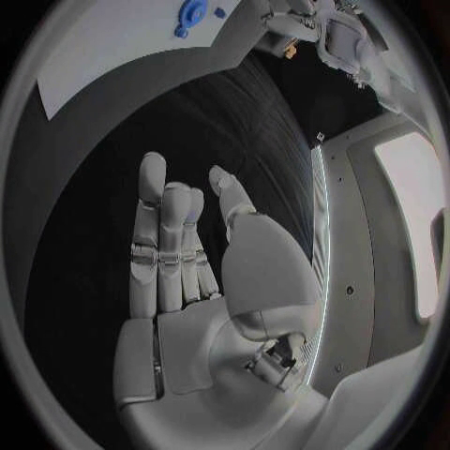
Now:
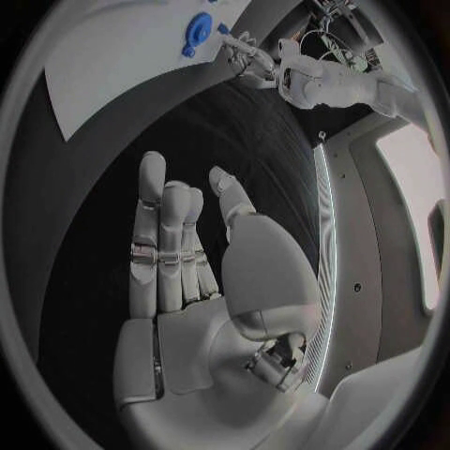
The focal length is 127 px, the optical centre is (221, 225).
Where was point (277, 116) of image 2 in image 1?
[275, 114]
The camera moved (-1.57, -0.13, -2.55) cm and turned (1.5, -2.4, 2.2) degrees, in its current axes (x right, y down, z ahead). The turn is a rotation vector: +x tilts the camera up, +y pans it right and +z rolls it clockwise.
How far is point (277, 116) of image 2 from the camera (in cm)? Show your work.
Match in image 1: (275, 114)
Lens distortion: too large to triangulate
Depth by eye ≈ 147.7 cm
